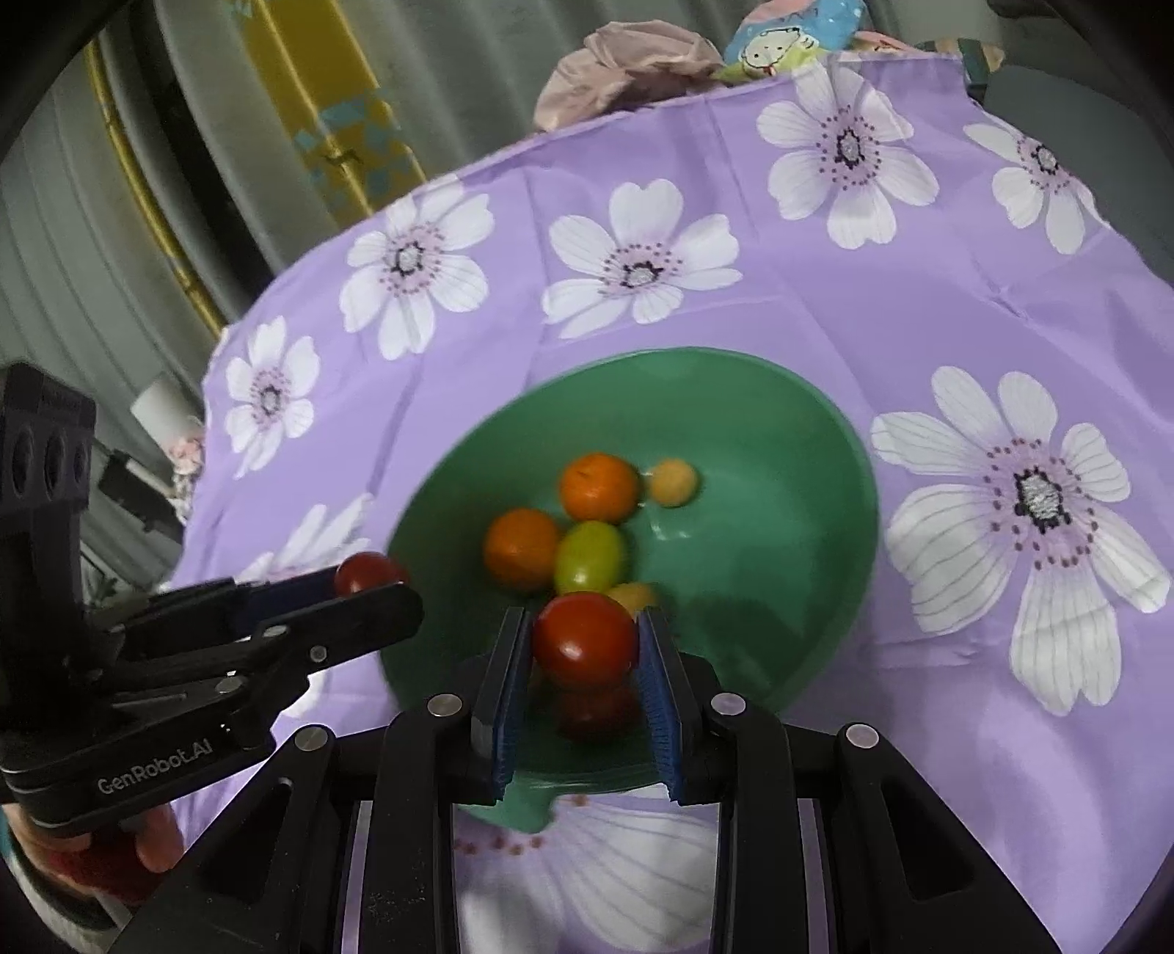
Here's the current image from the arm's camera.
### Camera-wise, the yellow fruit seen at (674,481) or the red tomato seen at (585,637), which is closer? Reply in plain English.
Between the yellow fruit seen at (674,481) and the red tomato seen at (585,637), the one more in the foreground is the red tomato.

### Hey, how wide's the yellow fruit seen at (674,481)? A rough figure will do. Reply in plain English.
The span of the yellow fruit seen at (674,481) from edge to edge is 27 millimetres.

### Which is further into the scene, the green bowl seen at (760,571) or the purple flowered cloth seen at (841,223)? Reply in plain English.
When the green bowl seen at (760,571) and the purple flowered cloth seen at (841,223) are compared by camera distance, the farther is the purple flowered cloth.

